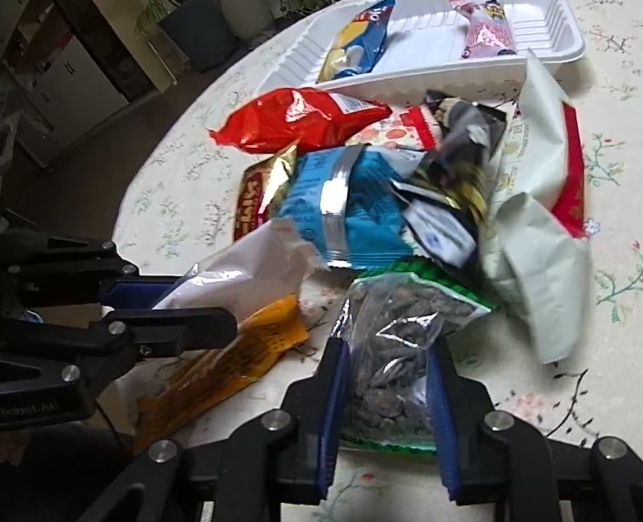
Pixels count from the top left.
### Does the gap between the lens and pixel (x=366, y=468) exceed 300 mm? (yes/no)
no

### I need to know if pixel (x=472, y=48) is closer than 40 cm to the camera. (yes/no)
yes

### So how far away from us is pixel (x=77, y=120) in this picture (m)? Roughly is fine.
3.20 m

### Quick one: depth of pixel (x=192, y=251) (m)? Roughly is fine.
0.28 m

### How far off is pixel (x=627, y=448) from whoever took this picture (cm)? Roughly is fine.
5 cm

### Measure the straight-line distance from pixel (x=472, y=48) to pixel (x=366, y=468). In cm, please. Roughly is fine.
28 cm

